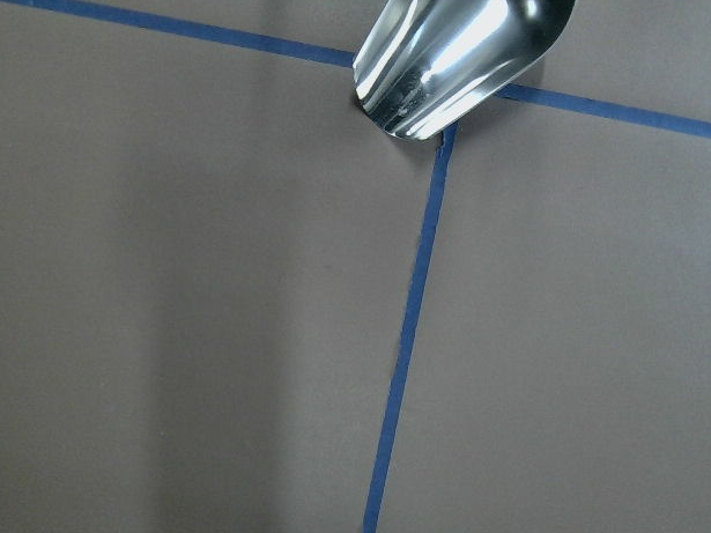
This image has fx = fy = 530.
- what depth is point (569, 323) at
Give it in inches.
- 14.5 inches
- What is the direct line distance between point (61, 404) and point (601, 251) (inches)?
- 15.3 inches
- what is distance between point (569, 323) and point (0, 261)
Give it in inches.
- 15.5 inches
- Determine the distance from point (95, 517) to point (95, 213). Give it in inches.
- 8.5 inches
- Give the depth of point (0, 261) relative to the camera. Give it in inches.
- 14.5 inches
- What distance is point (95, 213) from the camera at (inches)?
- 14.3 inches
